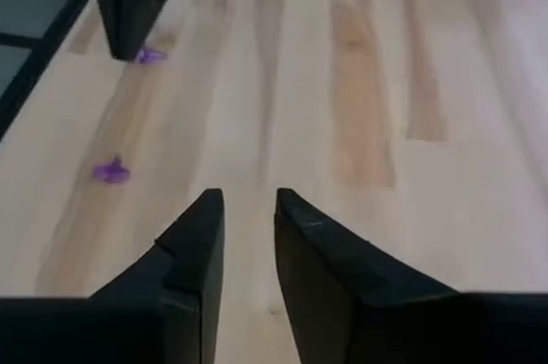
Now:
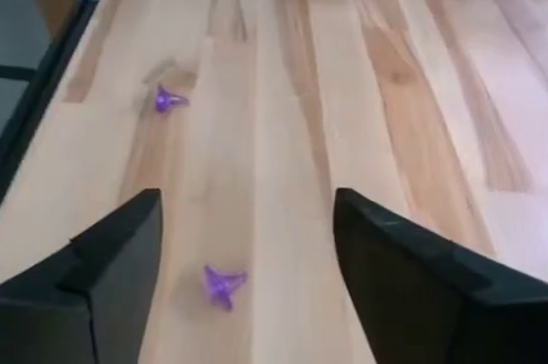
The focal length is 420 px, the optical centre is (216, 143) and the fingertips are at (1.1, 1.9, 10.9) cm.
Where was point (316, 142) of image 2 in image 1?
[266, 93]
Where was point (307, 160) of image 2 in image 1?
[255, 107]
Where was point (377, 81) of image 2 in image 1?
[333, 49]
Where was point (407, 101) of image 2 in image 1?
[355, 65]
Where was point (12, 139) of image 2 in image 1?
[22, 84]
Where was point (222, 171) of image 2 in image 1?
[181, 115]
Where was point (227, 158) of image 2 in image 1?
[188, 104]
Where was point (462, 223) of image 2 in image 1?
[376, 163]
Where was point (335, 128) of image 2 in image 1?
[285, 87]
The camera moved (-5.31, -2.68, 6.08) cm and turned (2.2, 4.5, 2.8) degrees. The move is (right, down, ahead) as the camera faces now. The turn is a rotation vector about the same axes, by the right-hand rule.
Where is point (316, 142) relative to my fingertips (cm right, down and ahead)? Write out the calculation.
Match in image 1: (266, 93)
Lens distortion: small
With the camera's turn undone = (266, 93) rotated by (-2.2, -4.5, -2.8) degrees = (231, 108)
Parallax in x = 231 - 316 = -85 px
Pixels from centre = 231 - 216 = 15 px
Depth = (focal length · move right - pixels from centre · move ahead) / parallax = (420 · (-5.31) - 15 · 6.08) / (-85) = (-2230.2 - 91.2) / (-85) = -2321.4 / (-85) = 27.3 cm
Right of the camera = (x - centre x) · depth / focal length = (316 - 216) · 27.3 / 420 = 6.5 cm
Down from the camera = (y - centre y) · depth / focal length = (142 - 143) · 27.3 / 420 = -0.1 cm
Offset = (right, down, depth) - fingertips = (6.5, -0.1, 27.3) - (1.1, 1.9, 10.9) = (5.4, -2.0, 16.4) cm
Would closing now pinch that exact spot? no
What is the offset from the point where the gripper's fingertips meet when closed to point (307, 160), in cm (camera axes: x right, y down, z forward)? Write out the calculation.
Match in image 1: (255, 107)
Lens distortion: small
With the camera's turn undone = (255, 107) rotated by (-2.2, -4.5, -2.8) degrees = (220, 122)
Parallax in x = 220 - 307 = -87 px
Pixels from centre = 220 - 216 = 4 px
Depth = (focal length · move right - pixels from centre · move ahead) / parallax = (420 · (-5.31) - 4 · 6.08) / (-87) = (-2230.2 - 24.32) / (-87) = -2254.52 / (-87) = 25.9 cm
Right of the camera = (x - centre x) · depth / focal length = (307 - 216) · 25.9 / 420 = 5.6 cm
Down from the camera = (y - centre y) · depth / focal length = (160 - 143) · 25.9 / 420 = 1.0 cm
Offset = (right, down, depth) - fingertips = (5.6, 1.0, 25.9) - (1.1, 1.9, 10.9) = (4.5, -0.9, 15.0) cm
Would closing now pinch that exact spot? no
